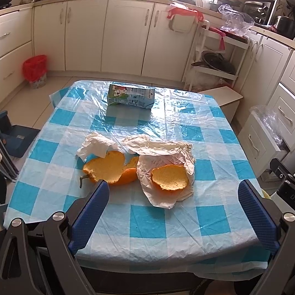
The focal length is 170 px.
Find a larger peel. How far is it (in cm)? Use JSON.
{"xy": [110, 166], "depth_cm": 28.0}
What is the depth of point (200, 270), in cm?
25.4
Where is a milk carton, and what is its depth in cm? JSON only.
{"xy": [131, 95], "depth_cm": 41.5}
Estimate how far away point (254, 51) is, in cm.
100.8
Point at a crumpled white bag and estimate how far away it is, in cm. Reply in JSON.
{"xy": [166, 154], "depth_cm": 31.5}
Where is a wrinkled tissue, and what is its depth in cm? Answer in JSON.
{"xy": [95, 145], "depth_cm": 27.1}
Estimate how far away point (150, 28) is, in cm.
114.0
